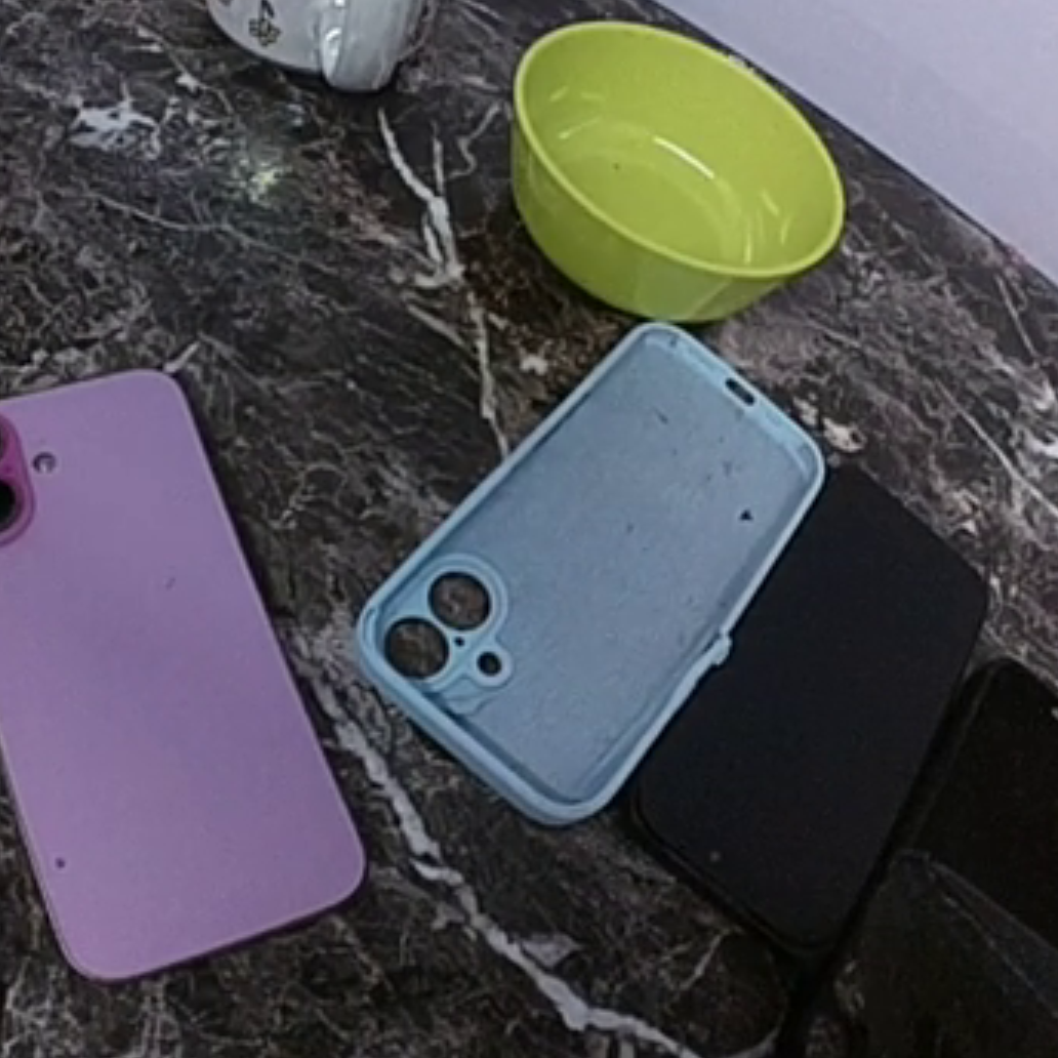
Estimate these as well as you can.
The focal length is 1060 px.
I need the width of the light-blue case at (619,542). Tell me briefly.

The light-blue case at (619,542) is approximately 77 mm in width.

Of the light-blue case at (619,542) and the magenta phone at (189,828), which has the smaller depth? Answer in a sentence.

Of the light-blue case at (619,542) and the magenta phone at (189,828), nearest the camera position is the magenta phone.

